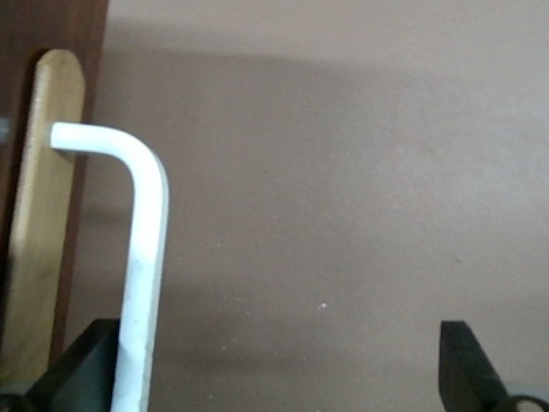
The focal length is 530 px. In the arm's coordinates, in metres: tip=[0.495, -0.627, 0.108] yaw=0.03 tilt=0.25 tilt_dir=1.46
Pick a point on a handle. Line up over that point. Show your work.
Handle: at (137, 267)
Spot straight below the gripper: (290, 301)
Offset right in the image: about -0.036 m
Offset up in the image: about 0.027 m
Image right, in the arm's axes = (cos(yaw), sin(yaw)) = (cos(0.03), sin(0.03)) = (1.000, 0.030)
Image up, in the arm's axes = (-sin(yaw), cos(yaw)) = (-0.030, 1.000)
Move = offset right * image right + offset up * image up = -0.036 * (1.000, 0.030) + 0.027 * (-0.030, 1.000) = (-0.037, 0.026) m
New position = tip + move = (0.495, -0.627) + (-0.037, 0.026) = (0.458, -0.601) m
Length of the move = sqrt((-0.037)^2 + 0.026^2) = 0.045 m
Already lined up (within 0.02 m)? 0.045 >= 0.02, so no
